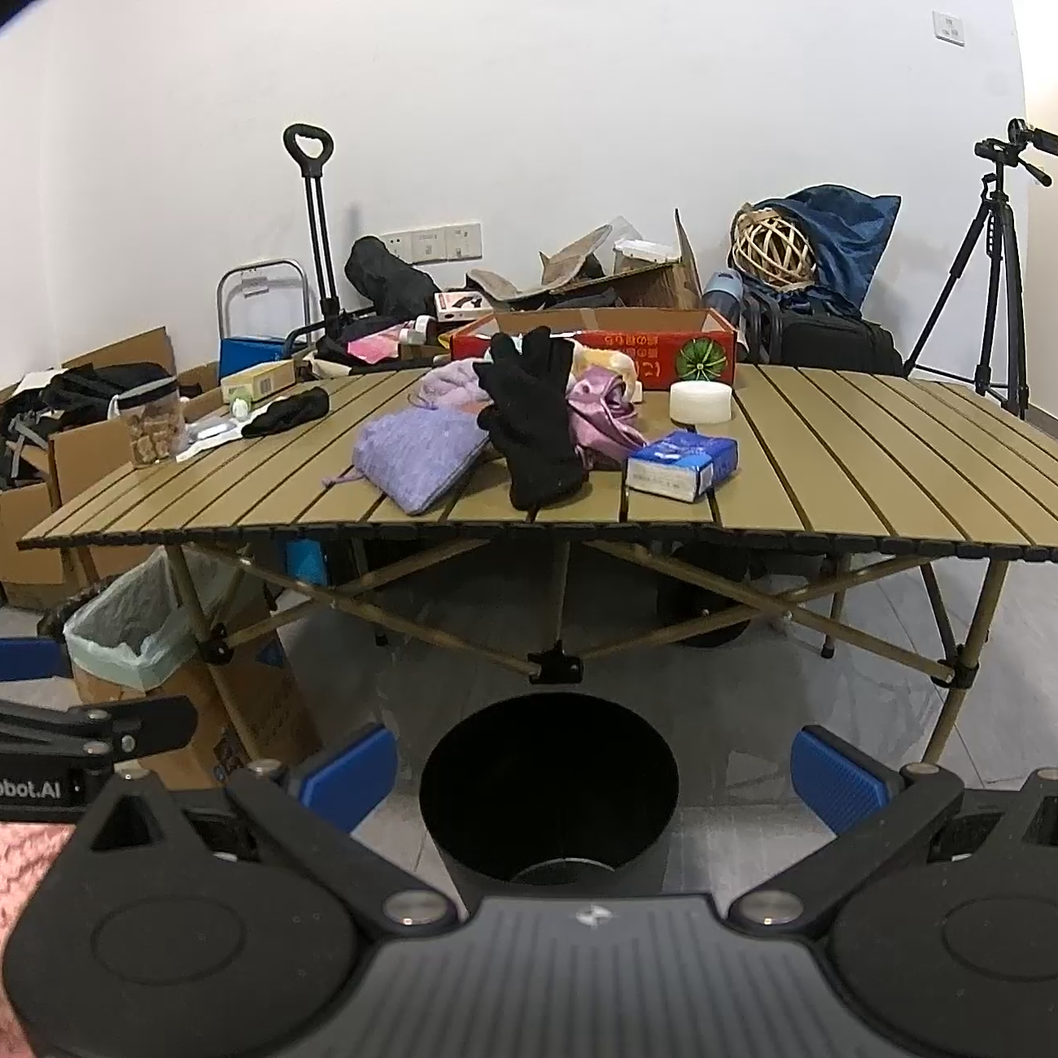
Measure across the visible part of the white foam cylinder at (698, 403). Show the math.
Physical size ≈ 6.0 cm
Endpoints: (669, 403), (731, 403)
Size in pixels = 731 − 669 = 62 px
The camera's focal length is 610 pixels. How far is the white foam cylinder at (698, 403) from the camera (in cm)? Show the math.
Depth = focal length × physical size ÷ size in pixels = 610 × 6.0 ÷ 62 = 59.0 cm
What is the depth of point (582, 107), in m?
1.06
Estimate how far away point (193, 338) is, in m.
1.35
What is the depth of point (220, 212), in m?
1.17
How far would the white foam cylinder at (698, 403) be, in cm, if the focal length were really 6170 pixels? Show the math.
Depth = focal length × physical size ÷ size in pixels = 6170 × 6.0 ÷ 62 = 597.1 cm
